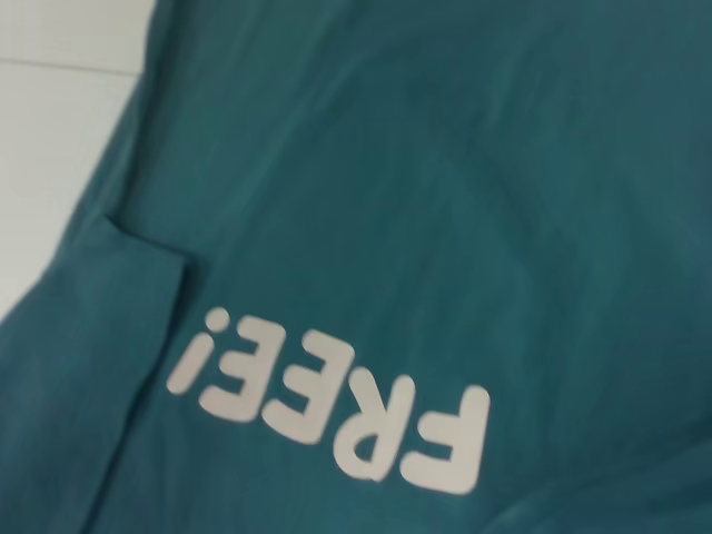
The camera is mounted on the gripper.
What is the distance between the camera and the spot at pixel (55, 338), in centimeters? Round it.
41 centimeters
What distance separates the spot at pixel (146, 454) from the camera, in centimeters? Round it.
35 centimeters
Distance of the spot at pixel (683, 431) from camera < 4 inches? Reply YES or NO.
NO
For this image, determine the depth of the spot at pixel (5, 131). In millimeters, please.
529 millimeters
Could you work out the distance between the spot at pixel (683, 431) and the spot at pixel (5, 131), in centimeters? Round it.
51 centimeters
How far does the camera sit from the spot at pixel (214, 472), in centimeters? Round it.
34 centimeters
